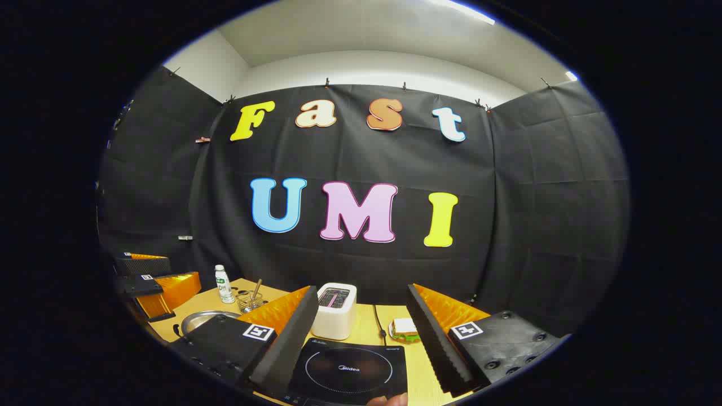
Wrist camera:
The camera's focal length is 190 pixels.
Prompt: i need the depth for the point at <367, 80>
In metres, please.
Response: Looks like 1.029 metres.

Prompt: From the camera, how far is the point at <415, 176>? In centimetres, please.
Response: Roughly 91.1 centimetres.

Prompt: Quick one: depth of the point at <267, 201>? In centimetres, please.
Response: 88.6 centimetres.

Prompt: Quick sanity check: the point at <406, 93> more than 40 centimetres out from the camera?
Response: Yep

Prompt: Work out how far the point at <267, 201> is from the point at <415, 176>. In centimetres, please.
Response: About 79.8 centimetres.

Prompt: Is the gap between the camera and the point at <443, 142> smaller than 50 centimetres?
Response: Nope

